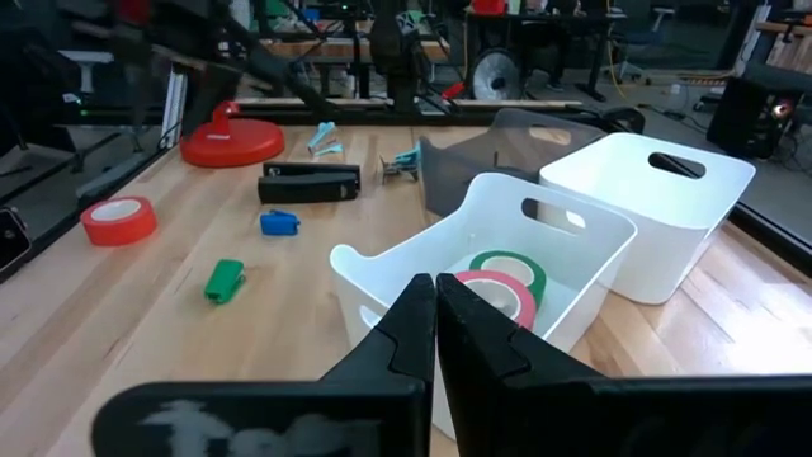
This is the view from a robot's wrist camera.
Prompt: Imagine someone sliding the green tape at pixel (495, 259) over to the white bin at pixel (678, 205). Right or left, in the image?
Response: right

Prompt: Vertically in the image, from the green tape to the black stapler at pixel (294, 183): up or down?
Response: up

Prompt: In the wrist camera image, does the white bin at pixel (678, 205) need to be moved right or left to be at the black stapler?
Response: left

